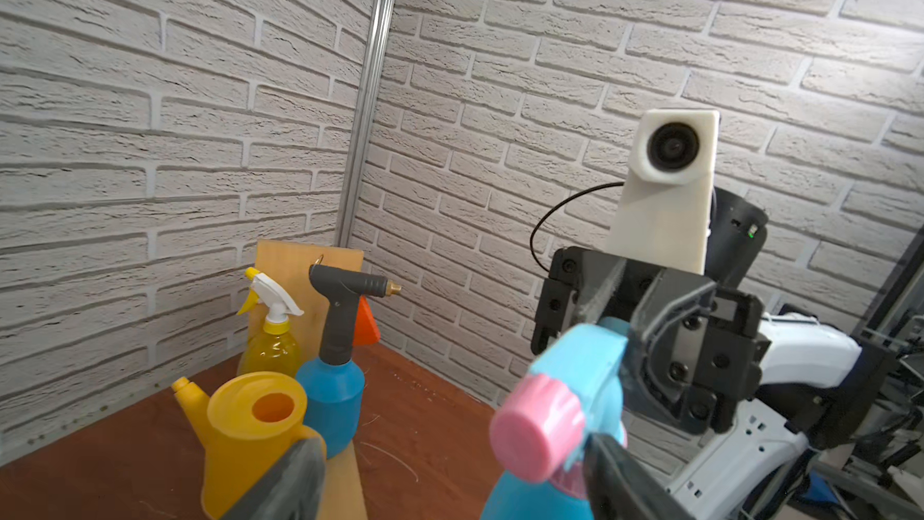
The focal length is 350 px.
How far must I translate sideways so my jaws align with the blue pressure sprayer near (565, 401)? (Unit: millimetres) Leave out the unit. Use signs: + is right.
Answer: 26
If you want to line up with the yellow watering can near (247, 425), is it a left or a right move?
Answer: left
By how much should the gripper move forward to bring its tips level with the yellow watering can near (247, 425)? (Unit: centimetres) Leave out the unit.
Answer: 17.8
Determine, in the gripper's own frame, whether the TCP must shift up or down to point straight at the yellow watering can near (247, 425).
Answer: down
